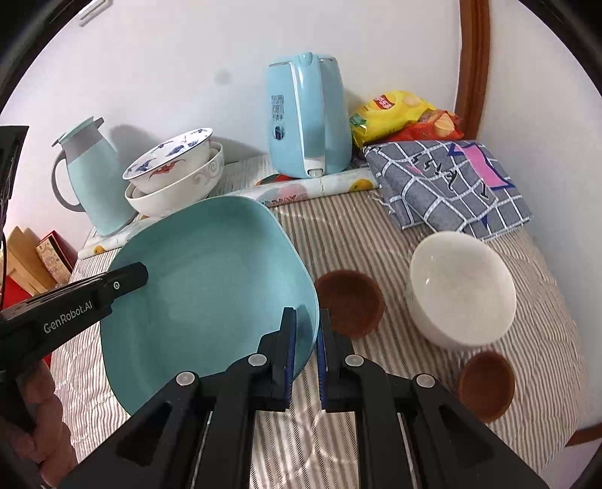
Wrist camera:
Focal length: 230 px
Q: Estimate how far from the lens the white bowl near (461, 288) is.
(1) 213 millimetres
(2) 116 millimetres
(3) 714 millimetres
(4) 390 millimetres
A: 1
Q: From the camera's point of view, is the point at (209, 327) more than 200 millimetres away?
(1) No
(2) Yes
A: 1
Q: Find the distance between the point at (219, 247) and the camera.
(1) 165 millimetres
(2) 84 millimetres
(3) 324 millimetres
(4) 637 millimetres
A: 1
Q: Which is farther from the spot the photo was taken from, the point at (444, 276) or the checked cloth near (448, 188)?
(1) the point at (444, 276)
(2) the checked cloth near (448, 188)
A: 2
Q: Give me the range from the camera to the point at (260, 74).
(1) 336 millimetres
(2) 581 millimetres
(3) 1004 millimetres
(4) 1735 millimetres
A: 1
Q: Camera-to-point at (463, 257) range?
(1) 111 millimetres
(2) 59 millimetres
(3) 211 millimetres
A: 3
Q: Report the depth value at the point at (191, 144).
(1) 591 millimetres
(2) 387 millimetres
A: 2
